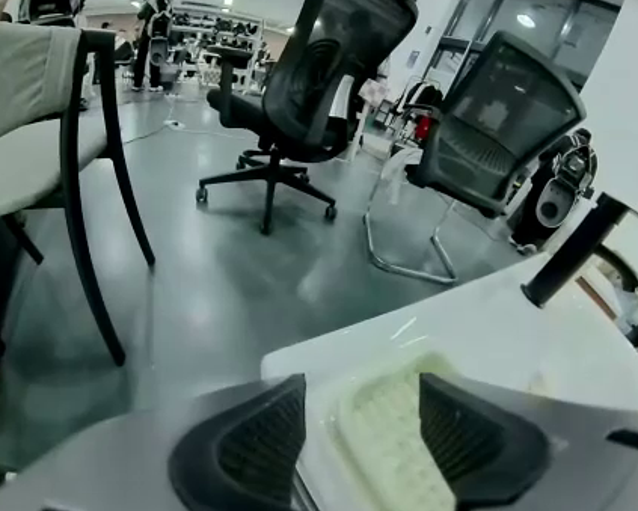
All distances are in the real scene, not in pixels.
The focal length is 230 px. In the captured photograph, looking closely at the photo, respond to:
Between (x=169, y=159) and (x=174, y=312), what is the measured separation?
112.4 centimetres

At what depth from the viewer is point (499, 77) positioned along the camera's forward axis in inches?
18.73

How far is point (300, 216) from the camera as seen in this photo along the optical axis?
1146 millimetres

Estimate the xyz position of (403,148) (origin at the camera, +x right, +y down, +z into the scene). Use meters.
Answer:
(0.387, -0.521, 0.984)

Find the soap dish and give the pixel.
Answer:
(389,474)

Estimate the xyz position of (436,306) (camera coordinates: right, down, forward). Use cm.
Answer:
(10.4, 4.6, 18.3)

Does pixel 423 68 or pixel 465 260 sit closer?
pixel 465 260

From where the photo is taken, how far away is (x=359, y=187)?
1.657 meters

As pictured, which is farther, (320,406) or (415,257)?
(415,257)

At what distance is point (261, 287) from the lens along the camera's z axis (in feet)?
2.498

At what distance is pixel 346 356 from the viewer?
13.6 cm

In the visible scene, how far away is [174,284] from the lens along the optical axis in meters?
0.687

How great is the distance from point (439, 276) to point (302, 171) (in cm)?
102.8

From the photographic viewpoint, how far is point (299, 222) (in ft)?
3.612

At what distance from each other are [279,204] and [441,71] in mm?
5560

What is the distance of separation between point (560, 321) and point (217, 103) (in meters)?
1.164

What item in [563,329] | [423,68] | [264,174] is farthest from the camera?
[423,68]

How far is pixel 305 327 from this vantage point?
68.3 cm
